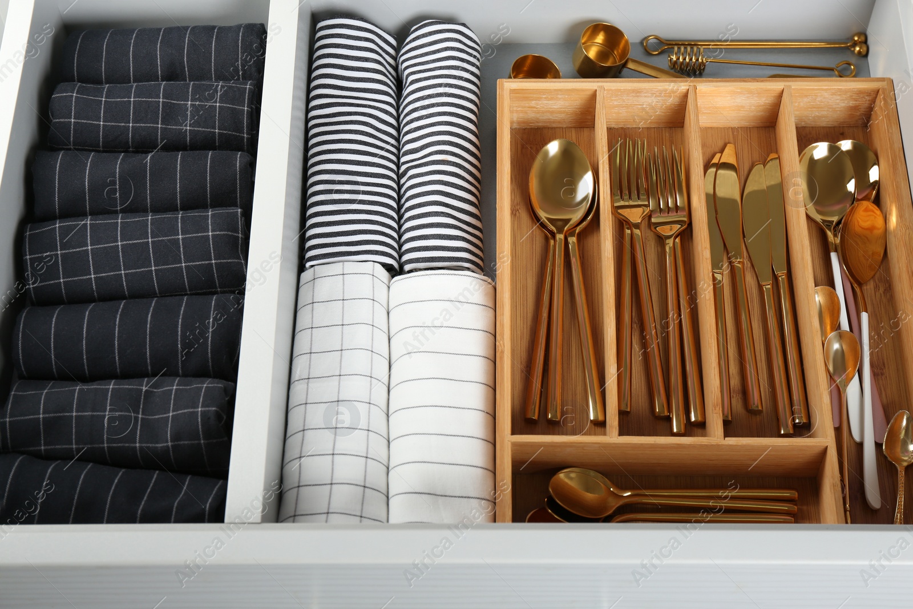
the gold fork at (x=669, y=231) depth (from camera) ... 78.3 cm.
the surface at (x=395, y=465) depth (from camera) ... 72.0 cm.
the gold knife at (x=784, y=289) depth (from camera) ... 76.5 cm.
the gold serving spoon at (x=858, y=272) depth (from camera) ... 76.9 cm.
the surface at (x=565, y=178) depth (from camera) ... 79.4 cm.
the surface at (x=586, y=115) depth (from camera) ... 82.1 cm.
